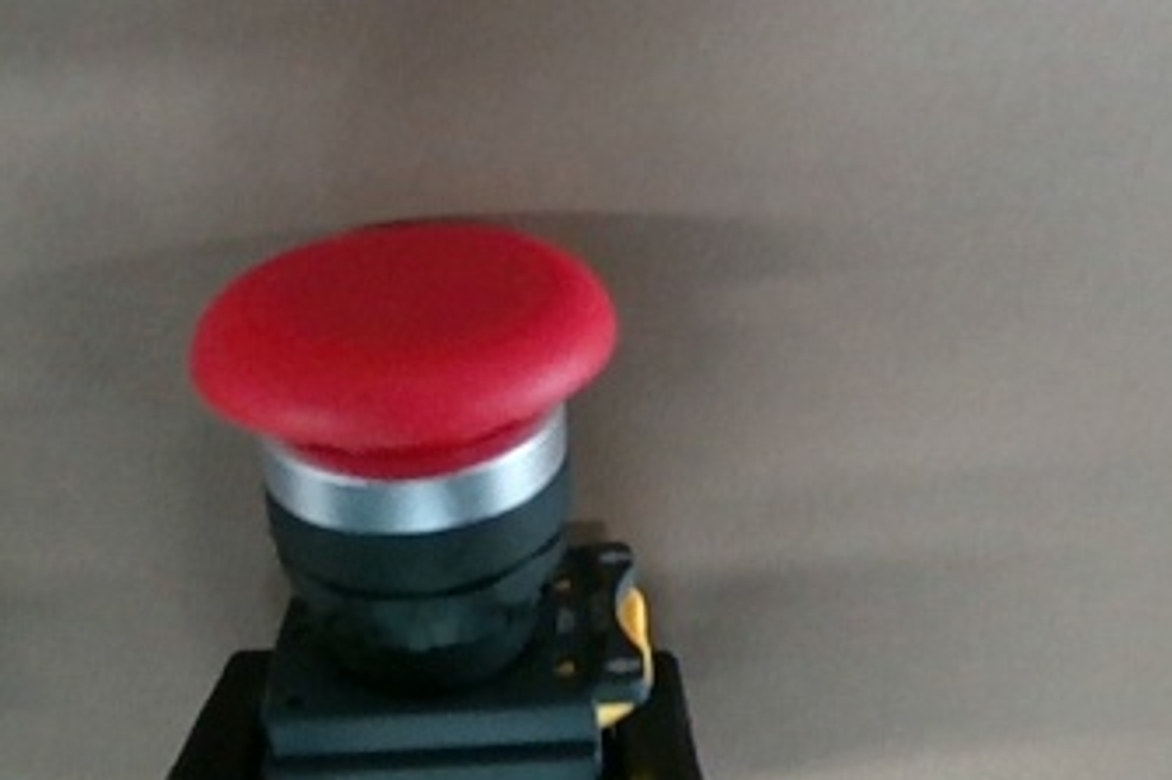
What distance is the red button @ [397, 348] from the camera at?

11.9 cm

How far does the red button @ [397, 348] extend at its longest?

3.9 cm

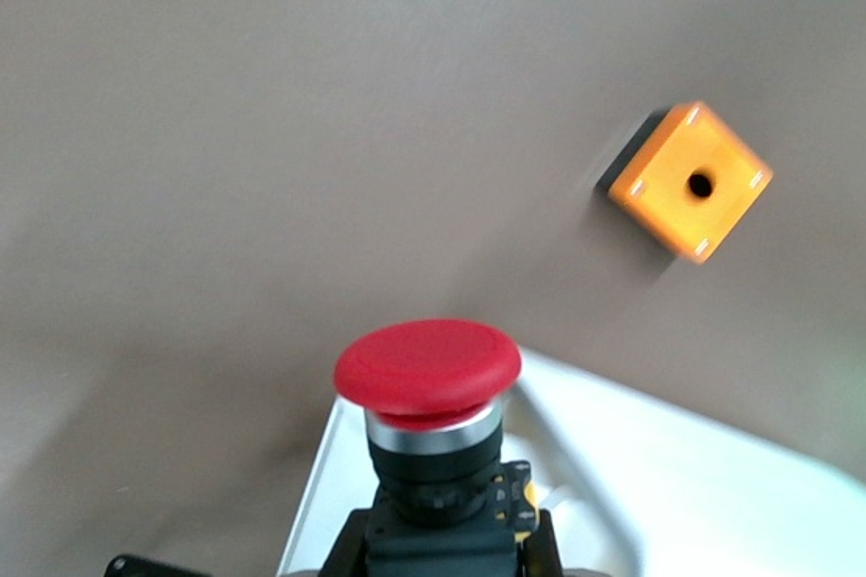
What distance is the red cap @ [431, 373] from the camera at?

12.1 cm

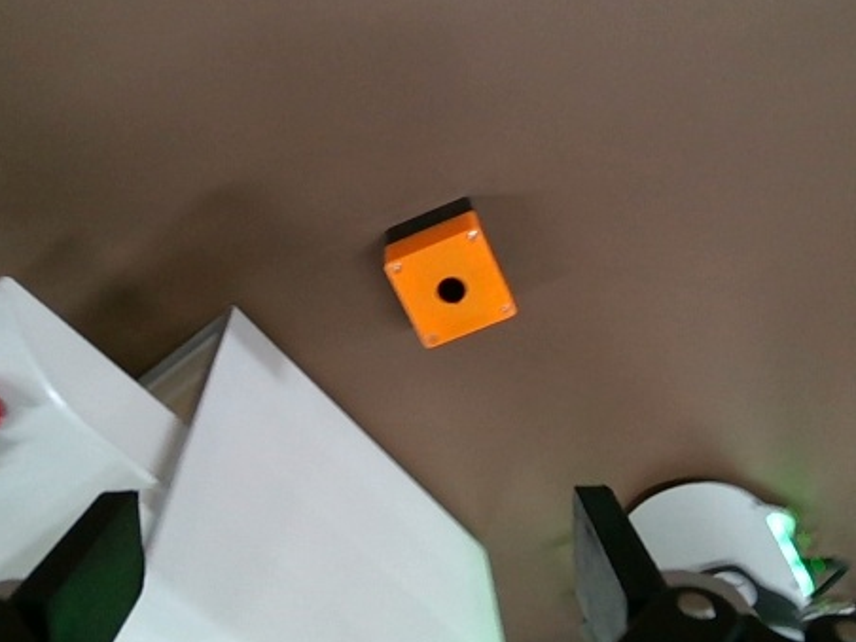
What distance is the orange box @ [442, 267] from the camera at?

52.4 cm

